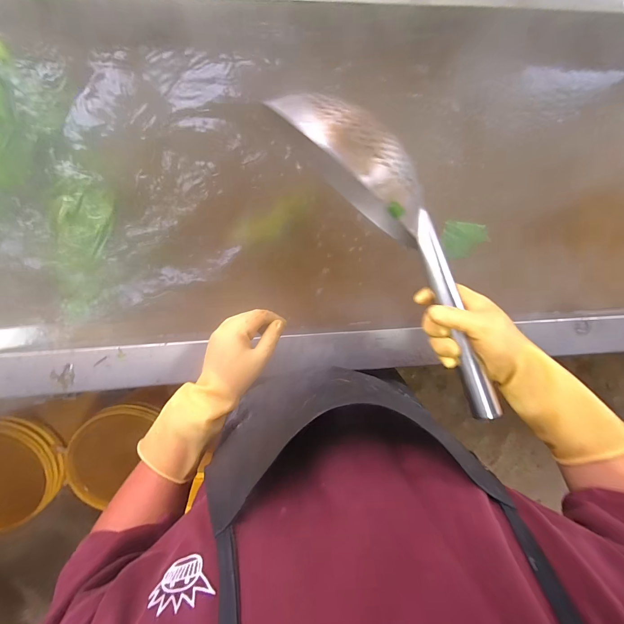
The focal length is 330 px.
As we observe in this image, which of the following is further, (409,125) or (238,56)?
(409,125)

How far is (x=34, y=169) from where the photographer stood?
52.5cm

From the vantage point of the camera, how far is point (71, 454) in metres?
0.823

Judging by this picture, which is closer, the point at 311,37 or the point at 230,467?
the point at 230,467

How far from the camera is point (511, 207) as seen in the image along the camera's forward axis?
61.6cm

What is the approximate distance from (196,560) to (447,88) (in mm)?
751

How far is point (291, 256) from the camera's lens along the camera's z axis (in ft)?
2.024

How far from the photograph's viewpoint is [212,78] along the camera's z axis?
1.819 ft

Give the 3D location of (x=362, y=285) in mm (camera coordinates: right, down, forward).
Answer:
(95, -51, 624)

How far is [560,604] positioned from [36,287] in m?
0.706

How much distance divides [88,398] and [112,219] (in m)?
0.605

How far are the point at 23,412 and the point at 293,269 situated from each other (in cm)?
81.4

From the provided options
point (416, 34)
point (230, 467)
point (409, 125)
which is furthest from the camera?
point (409, 125)

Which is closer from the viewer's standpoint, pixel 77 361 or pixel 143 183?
pixel 77 361

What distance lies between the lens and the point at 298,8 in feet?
1.691

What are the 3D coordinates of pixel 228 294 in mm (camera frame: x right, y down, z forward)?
(-153, -32, 607)

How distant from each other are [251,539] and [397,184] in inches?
13.90

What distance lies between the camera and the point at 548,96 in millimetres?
644

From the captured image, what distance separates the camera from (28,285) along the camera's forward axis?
52.5cm

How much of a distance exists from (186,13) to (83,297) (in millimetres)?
487

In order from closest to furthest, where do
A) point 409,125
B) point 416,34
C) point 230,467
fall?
point 230,467 < point 416,34 < point 409,125

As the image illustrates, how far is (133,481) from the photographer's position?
36.2cm

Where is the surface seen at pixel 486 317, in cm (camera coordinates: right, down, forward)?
(18.6, 0.5, 35.1)
